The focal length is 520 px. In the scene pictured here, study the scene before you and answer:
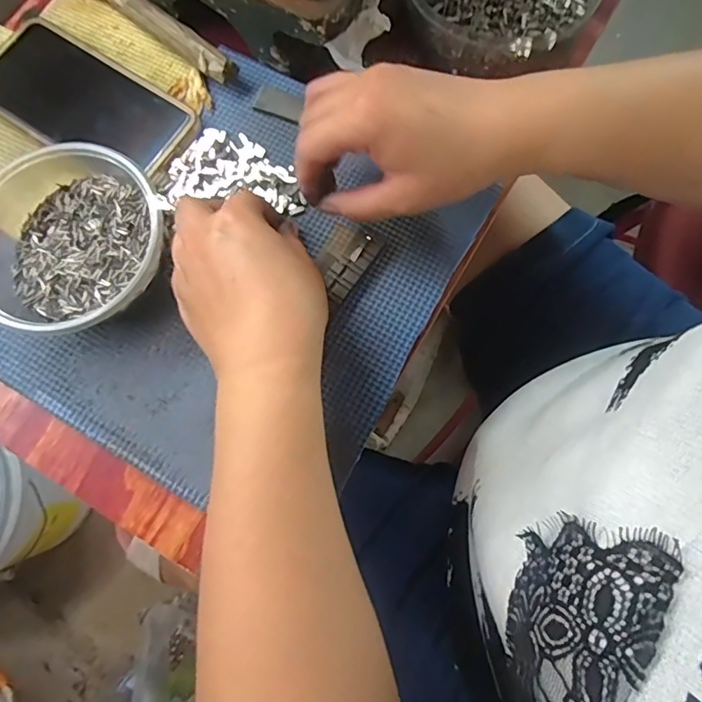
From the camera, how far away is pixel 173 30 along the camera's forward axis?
1.176ft

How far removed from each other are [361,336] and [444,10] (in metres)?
0.235

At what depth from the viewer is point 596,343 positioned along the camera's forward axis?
0.443 metres

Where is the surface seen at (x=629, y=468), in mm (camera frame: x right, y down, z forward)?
(111, 47, 202)

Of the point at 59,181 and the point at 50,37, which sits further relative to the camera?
the point at 50,37

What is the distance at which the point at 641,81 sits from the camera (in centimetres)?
25.8

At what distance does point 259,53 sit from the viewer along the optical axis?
0.361 meters

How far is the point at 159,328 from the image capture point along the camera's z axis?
335mm

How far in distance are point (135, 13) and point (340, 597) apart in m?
0.407

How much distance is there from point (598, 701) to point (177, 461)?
0.244 meters

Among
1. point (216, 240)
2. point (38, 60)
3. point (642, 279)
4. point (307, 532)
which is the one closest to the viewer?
point (307, 532)

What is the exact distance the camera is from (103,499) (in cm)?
32.4

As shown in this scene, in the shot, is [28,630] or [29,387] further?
[28,630]

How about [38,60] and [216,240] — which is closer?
[216,240]

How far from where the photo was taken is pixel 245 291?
0.247m

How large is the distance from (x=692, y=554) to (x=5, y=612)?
3.591 ft

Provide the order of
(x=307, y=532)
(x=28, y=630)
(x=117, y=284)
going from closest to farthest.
1. (x=307, y=532)
2. (x=117, y=284)
3. (x=28, y=630)

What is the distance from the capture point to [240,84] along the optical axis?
366 millimetres

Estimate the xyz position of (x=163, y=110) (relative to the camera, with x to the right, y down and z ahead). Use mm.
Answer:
(-129, -166, 358)

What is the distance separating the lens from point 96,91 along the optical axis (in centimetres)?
36.6

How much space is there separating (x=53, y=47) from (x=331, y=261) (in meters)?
0.257

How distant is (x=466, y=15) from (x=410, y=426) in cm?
83.7

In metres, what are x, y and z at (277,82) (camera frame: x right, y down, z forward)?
(-0.052, -0.193, 0.366)
